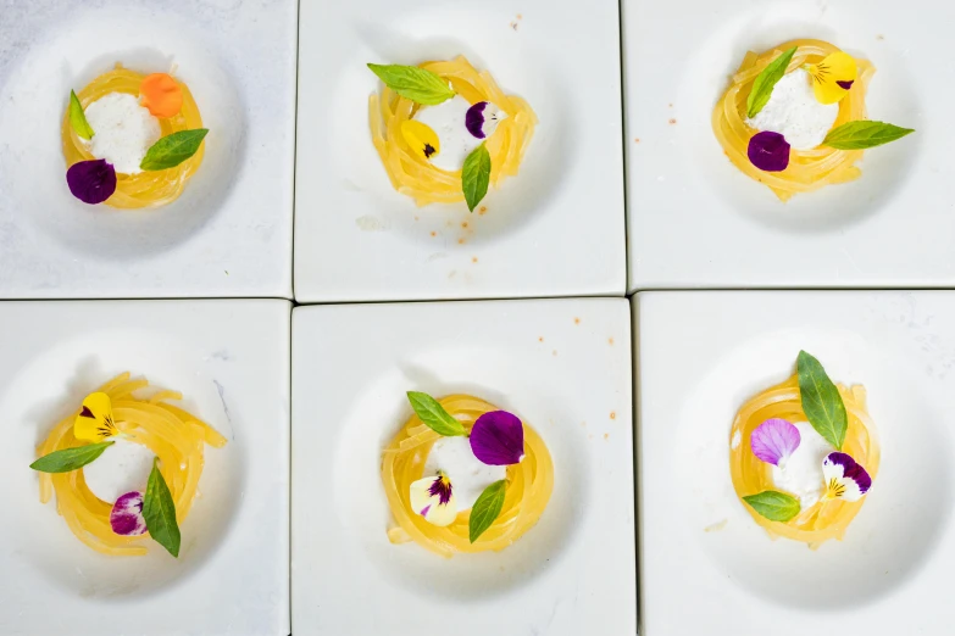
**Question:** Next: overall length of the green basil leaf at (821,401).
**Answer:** ~1.6 inches

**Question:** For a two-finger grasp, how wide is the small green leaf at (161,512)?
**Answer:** ~0.5 inches

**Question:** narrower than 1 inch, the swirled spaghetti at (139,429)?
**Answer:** no

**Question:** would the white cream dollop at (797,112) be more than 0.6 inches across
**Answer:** yes

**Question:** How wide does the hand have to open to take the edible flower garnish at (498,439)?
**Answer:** ~0.8 inches

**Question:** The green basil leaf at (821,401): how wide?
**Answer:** ~0.6 inches

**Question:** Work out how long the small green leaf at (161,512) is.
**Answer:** ~1.4 inches

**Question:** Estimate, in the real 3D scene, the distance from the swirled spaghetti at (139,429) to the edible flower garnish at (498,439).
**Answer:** ~5.5 inches

